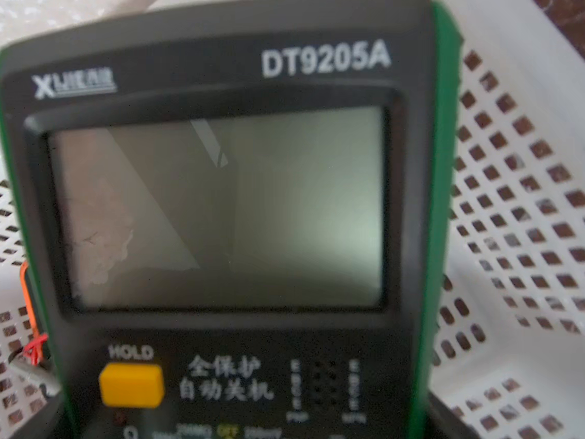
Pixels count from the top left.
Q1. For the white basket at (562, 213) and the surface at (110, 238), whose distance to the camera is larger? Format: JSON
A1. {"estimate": "white basket at (562, 213)"}

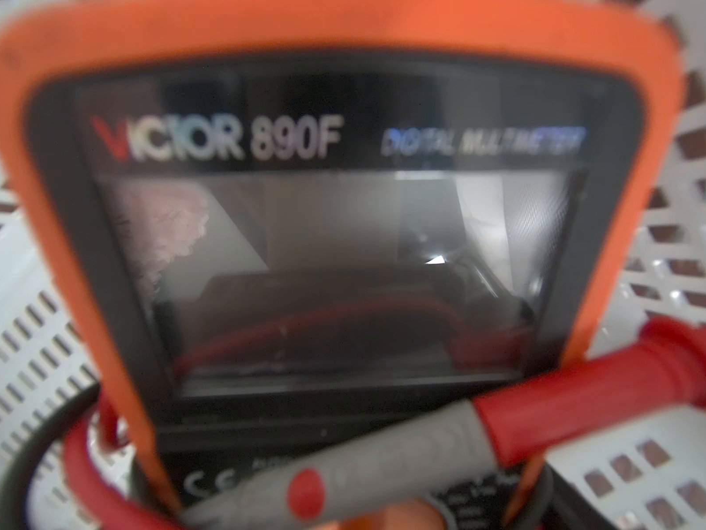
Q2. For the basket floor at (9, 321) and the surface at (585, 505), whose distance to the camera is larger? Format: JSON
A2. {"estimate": "basket floor at (9, 321)"}

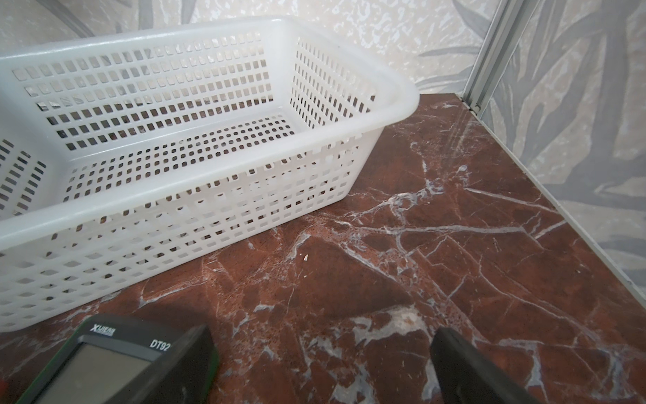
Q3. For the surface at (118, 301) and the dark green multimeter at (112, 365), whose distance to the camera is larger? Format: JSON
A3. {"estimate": "surface at (118, 301)"}

